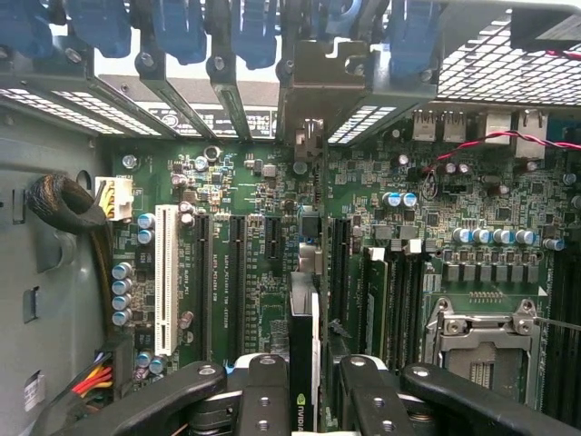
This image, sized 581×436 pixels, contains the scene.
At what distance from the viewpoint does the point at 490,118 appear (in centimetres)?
19.0

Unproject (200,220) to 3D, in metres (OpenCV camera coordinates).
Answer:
(-0.052, -0.001, 0.209)

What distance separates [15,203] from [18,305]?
1.64 inches

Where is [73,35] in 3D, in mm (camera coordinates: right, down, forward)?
(-60, -51, 97)

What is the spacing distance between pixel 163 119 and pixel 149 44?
68 mm

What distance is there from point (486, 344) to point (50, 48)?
26.1 centimetres

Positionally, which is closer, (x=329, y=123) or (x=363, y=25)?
(x=363, y=25)

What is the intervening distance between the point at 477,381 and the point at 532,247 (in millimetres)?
93

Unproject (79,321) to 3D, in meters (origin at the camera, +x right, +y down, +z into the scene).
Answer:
(-0.113, 0.053, 0.189)

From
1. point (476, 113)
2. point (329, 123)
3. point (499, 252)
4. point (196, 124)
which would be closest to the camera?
point (329, 123)

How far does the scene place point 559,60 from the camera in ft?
0.41

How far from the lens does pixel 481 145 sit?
7.88 inches

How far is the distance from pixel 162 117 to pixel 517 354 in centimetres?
25.3

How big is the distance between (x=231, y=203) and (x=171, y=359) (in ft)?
0.33

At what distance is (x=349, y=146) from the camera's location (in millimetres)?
215

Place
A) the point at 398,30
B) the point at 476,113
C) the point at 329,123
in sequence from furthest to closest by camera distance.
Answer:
1. the point at 476,113
2. the point at 329,123
3. the point at 398,30

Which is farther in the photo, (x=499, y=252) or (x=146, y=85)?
(x=499, y=252)

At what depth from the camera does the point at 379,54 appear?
0.337 ft

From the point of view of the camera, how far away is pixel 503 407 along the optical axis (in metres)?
0.08

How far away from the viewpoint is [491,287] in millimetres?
225

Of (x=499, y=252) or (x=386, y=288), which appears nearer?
(x=386, y=288)

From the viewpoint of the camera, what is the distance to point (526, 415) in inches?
3.14

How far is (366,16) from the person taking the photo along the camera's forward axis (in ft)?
0.32
